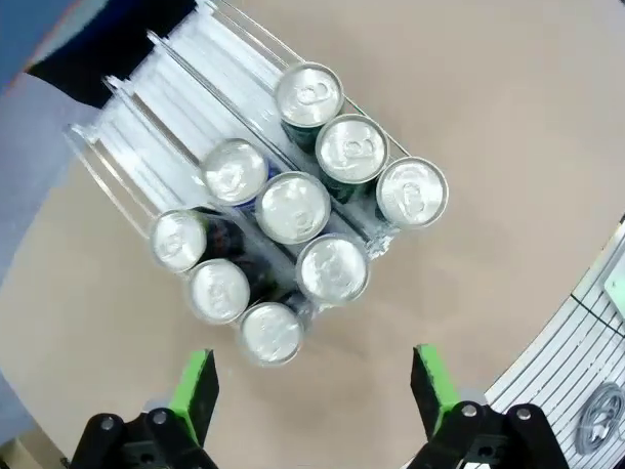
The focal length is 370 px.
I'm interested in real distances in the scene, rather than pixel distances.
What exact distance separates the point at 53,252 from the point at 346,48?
471 millimetres

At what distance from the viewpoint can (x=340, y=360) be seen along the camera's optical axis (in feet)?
1.318

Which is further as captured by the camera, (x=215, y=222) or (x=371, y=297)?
(x=371, y=297)

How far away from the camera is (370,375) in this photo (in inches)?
15.73

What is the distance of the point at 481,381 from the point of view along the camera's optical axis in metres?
0.389

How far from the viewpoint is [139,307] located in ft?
1.374

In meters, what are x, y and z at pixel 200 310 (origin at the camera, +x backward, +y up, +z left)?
(-0.286, -0.062, 0.091)

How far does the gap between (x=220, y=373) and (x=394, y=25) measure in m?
0.469

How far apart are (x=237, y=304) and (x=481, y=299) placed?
0.275m

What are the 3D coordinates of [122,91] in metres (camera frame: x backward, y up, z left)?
(-0.411, 0.186, 0.247)

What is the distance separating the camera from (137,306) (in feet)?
1.375

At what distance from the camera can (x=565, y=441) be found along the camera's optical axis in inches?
19.81

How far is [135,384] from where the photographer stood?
1.382 feet

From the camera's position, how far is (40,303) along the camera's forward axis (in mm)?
432

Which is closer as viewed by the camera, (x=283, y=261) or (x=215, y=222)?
(x=215, y=222)

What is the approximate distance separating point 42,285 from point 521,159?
2.165ft

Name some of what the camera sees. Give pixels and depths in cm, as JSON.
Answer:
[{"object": "silver can tops", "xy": [294, 207], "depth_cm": 26.1}, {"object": "lanes", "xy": [190, 74], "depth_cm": 40.5}]
